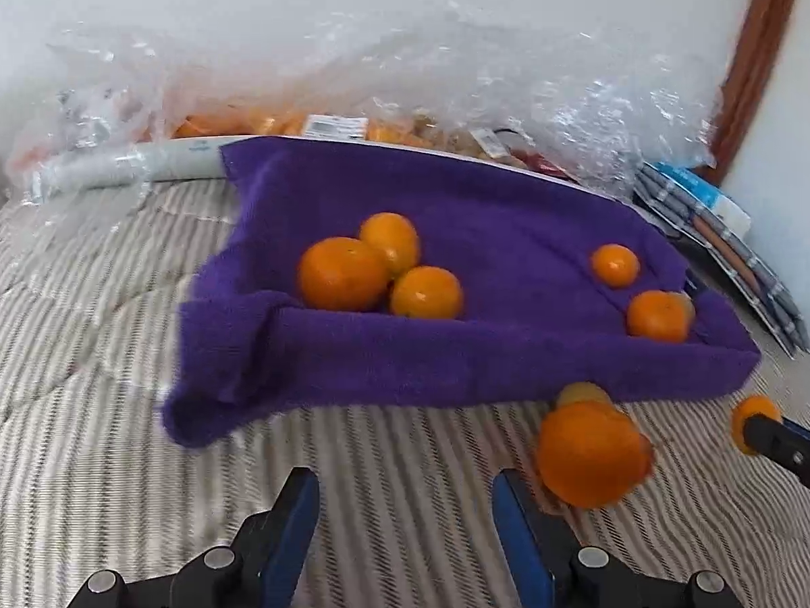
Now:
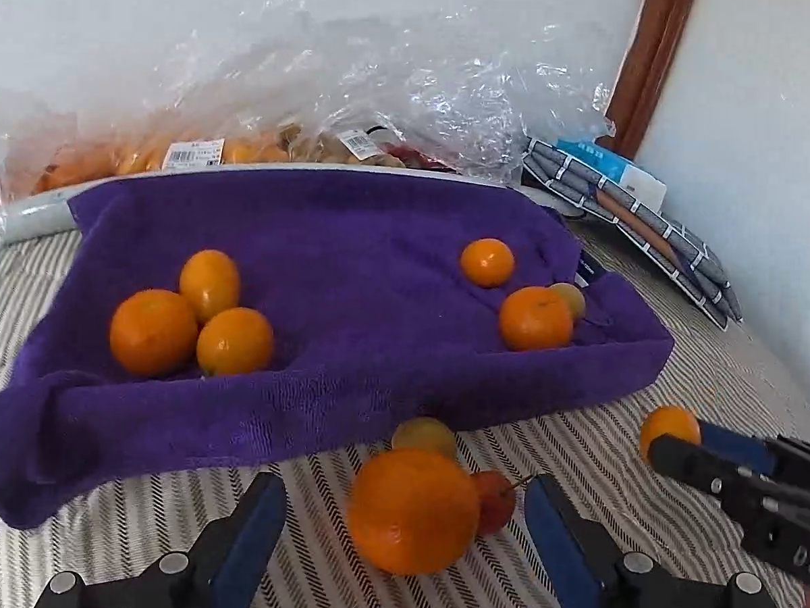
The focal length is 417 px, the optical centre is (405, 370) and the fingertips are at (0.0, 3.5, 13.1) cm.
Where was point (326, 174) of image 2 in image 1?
[473, 166]
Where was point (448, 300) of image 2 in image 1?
[583, 293]
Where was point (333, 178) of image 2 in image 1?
[480, 170]
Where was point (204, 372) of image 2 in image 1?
[396, 319]
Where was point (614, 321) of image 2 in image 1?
[711, 333]
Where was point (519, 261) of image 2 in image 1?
[641, 269]
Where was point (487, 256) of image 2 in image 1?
[616, 260]
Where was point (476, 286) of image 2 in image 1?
[604, 285]
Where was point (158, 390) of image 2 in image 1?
[370, 322]
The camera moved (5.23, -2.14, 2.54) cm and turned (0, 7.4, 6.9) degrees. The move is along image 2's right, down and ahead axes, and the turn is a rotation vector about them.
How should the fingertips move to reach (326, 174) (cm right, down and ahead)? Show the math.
Match in image 1: (473, 166)
Lens distortion: too large to triangulate
Depth by eye ≈ 28.1 cm
Right of the camera ≈ -5.9 cm
Down from the camera ≈ -14.5 cm
From the fingertips = (right, down, depth) - fingertips = (-5.9, -14.5, 28.1) - (0.0, 3.5, 13.1) = (-5.9, -18.0, 15.0) cm
Between the fingers? no
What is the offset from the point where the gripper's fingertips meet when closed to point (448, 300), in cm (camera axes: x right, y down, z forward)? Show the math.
Match in image 1: (583, 293)
Lens distortion: too large to triangulate
Depth by eye ≈ 24.5 cm
Right of the camera = (x - centre x) * depth / focal length = (448 - 405) * 24.5 / 417 = 2.5 cm
Down from the camera = (y - centre y) * depth / focal length = (300 - 370) * 24.5 / 417 = -4.1 cm
From the fingertips = (right, down, depth) - fingertips = (2.5, -4.1, 24.5) - (0.0, 3.5, 13.1) = (2.5, -7.6, 11.4) cm
Between the fingers? no
